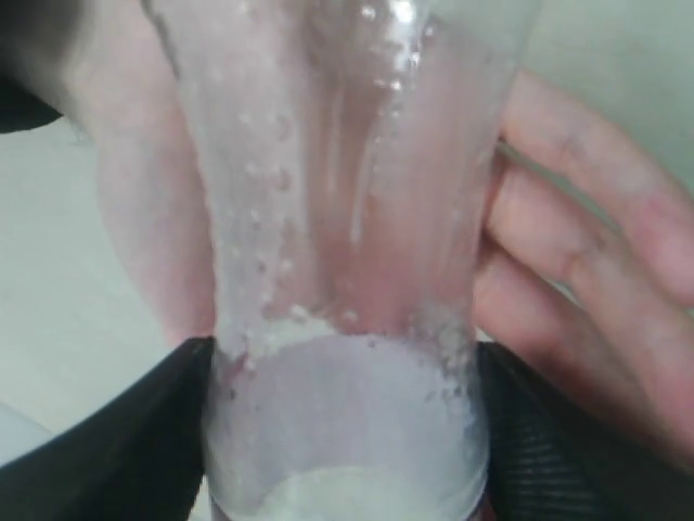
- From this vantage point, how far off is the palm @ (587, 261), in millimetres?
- 114 mm or so.
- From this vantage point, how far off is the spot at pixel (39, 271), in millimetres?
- 314 mm or so.
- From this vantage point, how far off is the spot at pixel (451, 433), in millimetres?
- 94 mm or so.
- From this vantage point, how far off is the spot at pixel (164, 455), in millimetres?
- 87 mm or so.
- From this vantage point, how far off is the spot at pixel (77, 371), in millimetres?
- 370 mm or so.
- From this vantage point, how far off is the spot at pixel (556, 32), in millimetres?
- 159 mm or so.
